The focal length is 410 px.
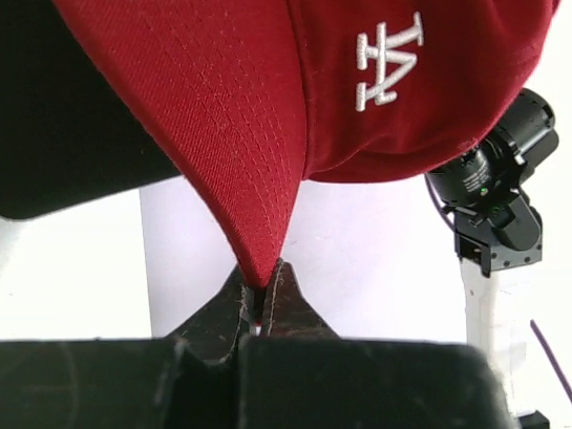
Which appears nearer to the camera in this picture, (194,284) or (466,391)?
(466,391)

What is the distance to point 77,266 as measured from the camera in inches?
12.08

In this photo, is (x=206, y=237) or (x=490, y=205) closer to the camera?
(x=490, y=205)

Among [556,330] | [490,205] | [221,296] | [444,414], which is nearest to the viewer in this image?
[444,414]

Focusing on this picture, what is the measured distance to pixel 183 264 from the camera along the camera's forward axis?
25.63 inches

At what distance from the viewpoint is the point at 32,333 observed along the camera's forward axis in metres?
0.228

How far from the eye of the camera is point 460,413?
0.098ft

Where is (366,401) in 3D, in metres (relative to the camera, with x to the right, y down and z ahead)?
(0.006, 0.014, 0.031)

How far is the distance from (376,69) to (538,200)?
2.325 ft

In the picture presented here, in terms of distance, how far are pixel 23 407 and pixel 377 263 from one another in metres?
0.714

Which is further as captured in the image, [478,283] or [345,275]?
[345,275]

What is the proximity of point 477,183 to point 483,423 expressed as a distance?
398 mm

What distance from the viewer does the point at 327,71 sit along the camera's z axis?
157 mm

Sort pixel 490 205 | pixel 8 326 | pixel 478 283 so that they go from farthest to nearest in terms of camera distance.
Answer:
1. pixel 478 283
2. pixel 490 205
3. pixel 8 326

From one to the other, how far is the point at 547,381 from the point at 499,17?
0.930 metres

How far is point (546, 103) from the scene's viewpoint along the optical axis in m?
0.384

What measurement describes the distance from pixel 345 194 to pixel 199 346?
2.006 feet

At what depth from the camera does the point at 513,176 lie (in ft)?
1.281

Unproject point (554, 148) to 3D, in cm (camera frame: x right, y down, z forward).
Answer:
(26.2, -6.4, 40.2)

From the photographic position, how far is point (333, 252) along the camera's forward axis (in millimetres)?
697

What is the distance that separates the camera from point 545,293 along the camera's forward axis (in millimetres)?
797

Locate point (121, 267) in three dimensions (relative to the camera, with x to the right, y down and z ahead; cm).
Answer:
(-18.0, 5.8, 44.6)

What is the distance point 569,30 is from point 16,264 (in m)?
0.800
